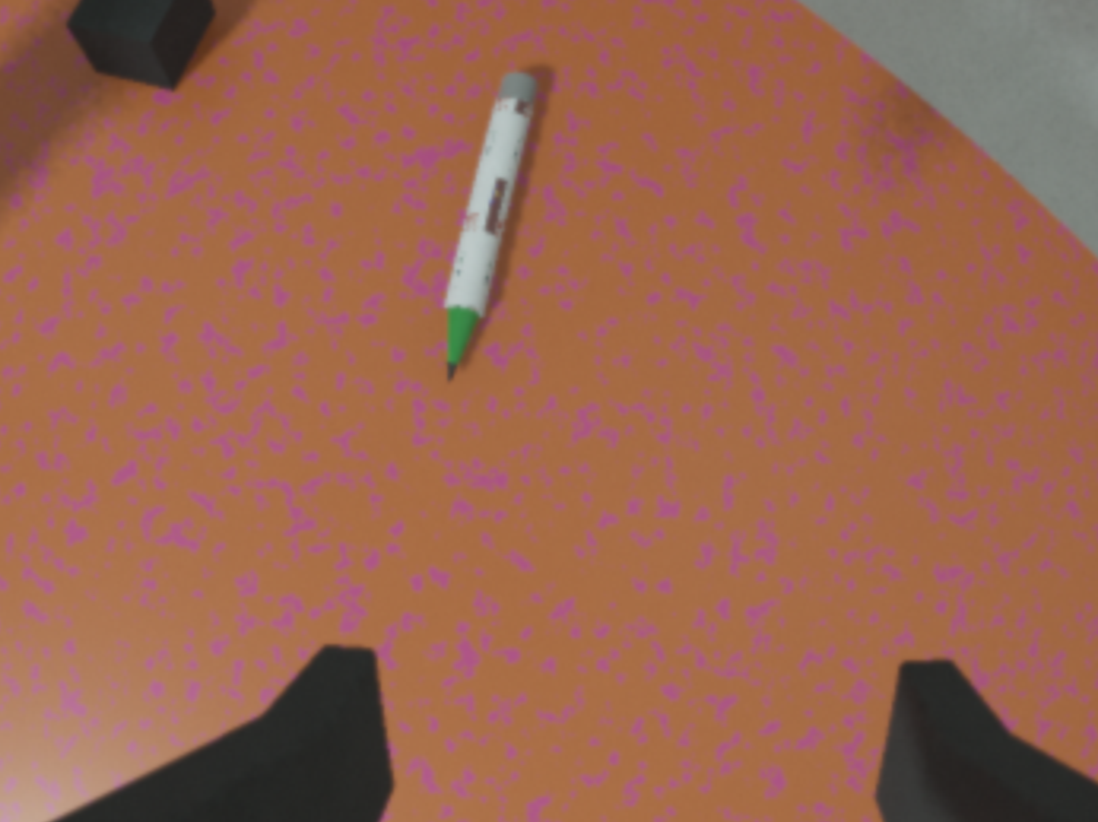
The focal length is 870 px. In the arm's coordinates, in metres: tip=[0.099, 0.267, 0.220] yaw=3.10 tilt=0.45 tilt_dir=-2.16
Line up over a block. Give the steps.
Block: pixel (144, 17)
Spot straight below the gripper: (490, 593)
Gap right in the picture ≈ -0.172 m
Gap up in the picture ≈ 0.239 m
Picture right, in the arm's axes = (cos(yaw), sin(yaw)) = (cos(3.10), sin(3.10)) = (-0.999, 0.042)
Picture up, in the arm's axes = (-sin(yaw), cos(yaw)) = (-0.042, -0.999)
Move = gap right × picture right + gap up × picture up = -0.172 × (-0.999, 0.042) + 0.239 × (-0.042, -0.999) = (0.162, -0.246) m
New position = tip + move = (0.099, 0.267) + (0.162, -0.246) = (0.261, 0.021) m
Length of the move = √(0.162² + (-0.246)²) = 0.295 m
Already lined up (within 0.02 m)? 0.295 ≥ 0.02, so no
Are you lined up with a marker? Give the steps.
Marker: pixel (487, 214)
Spot straight below the gripper: (490, 593)
Gap right in the picture ≈ -0.010 m
Gap up in the picture ≈ 0.162 m
Picture right, in the arm's axes = (cos(yaw), sin(yaw)) = (cos(3.10), sin(3.10)) = (-0.999, 0.042)
Picture up, in the arm's axes = (-sin(yaw), cos(yaw)) = (-0.042, -0.999)
Move = gap right × picture right + gap up × picture up = -0.010 × (-0.999, 0.042) + 0.162 × (-0.042, -0.999) = (0.003, -0.162) m
New position = tip + move = (0.099, 0.267) + (0.003, -0.162) = (0.102, 0.105) m
Length of the move = √(0.003² + (-0.162)²) = 0.162 m
Lined up (within 0.02 m)? 0.162 ≥ 0.02, so no
